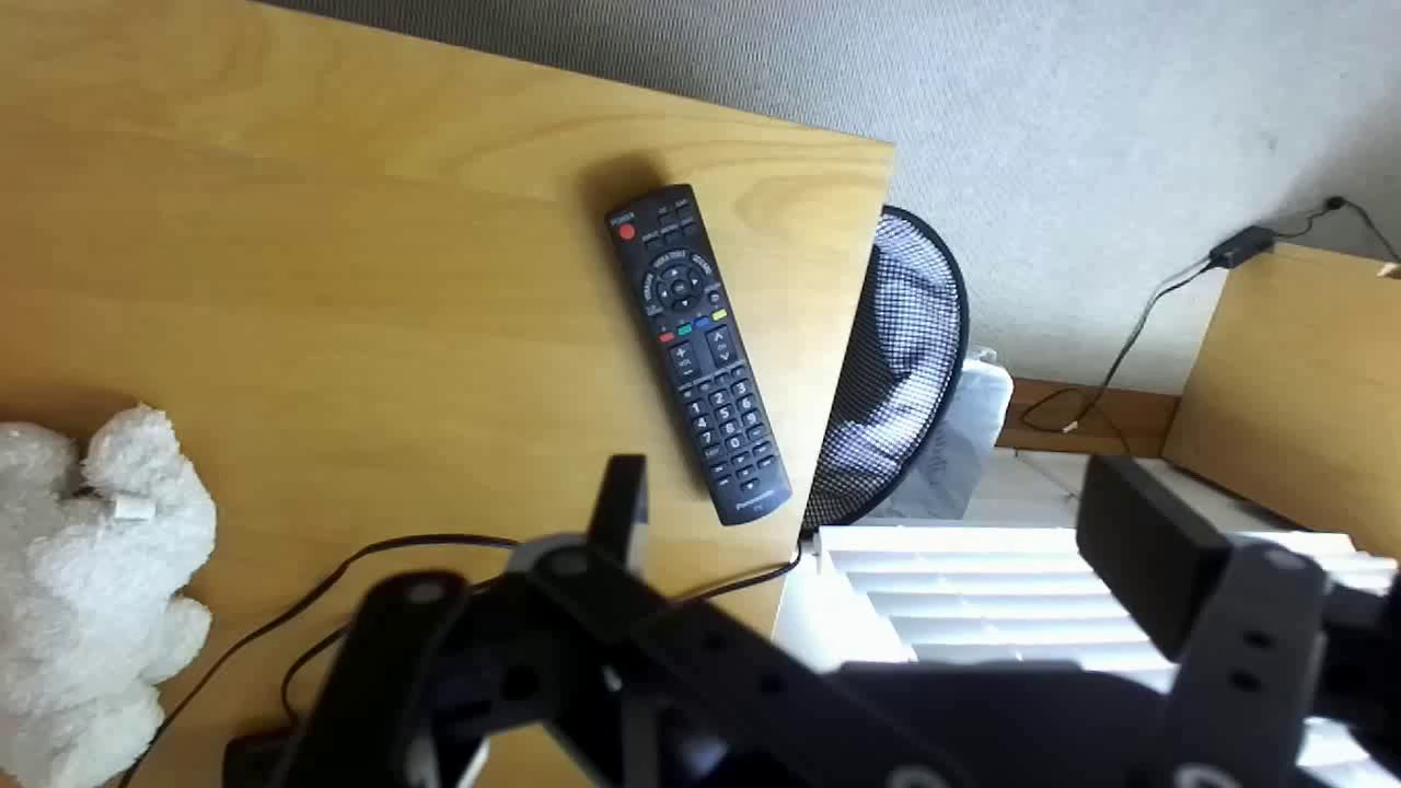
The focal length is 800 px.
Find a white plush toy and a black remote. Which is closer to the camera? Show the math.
White plush toy: pixel (104, 548), depth ≈ 35.8 cm
Black remote: pixel (659, 236), depth ≈ 42.0 cm
Depths: 35.8 < 42.0
Closer to the camera: white plush toy
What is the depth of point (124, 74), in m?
0.35
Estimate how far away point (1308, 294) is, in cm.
147.6
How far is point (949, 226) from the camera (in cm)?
137.9
